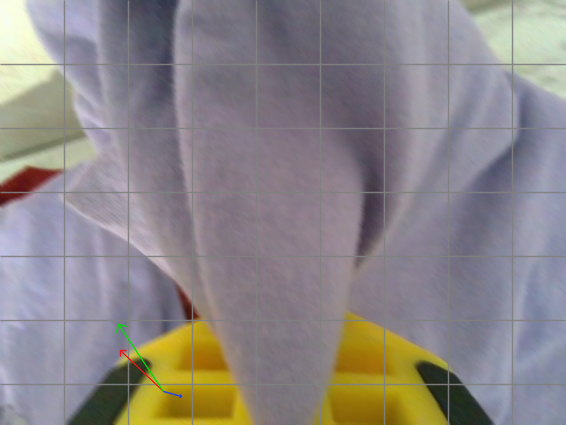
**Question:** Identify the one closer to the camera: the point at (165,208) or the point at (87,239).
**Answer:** point at (165,208)

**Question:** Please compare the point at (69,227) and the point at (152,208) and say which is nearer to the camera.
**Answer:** point at (152,208)

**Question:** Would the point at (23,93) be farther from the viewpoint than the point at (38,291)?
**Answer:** Yep.

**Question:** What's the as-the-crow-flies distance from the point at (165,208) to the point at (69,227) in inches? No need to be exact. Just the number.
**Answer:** 7

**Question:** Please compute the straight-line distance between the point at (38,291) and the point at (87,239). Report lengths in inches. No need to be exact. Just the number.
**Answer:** 2

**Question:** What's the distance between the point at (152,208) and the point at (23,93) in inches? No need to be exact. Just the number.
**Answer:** 12

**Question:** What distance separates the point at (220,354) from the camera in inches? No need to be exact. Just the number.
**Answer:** 3

